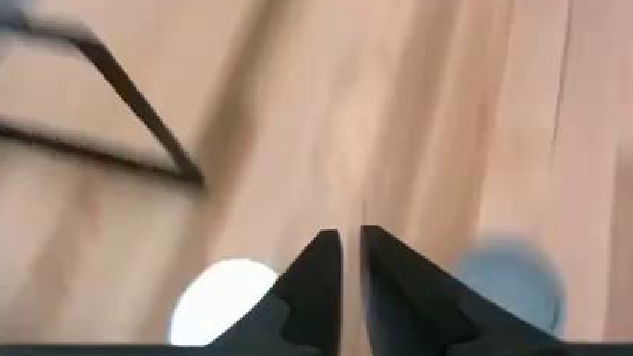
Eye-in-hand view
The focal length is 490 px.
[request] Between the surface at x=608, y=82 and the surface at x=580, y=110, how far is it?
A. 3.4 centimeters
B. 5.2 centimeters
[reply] A
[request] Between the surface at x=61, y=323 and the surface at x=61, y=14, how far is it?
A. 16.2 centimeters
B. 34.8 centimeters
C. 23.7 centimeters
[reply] C
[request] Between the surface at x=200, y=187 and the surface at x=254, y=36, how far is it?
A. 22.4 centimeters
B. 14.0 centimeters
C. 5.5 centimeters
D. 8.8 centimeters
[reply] B
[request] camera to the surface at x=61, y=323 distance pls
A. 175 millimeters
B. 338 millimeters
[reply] B
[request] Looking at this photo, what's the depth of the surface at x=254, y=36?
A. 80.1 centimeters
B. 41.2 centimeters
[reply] B
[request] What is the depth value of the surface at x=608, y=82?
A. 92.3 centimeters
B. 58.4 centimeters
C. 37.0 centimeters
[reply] C
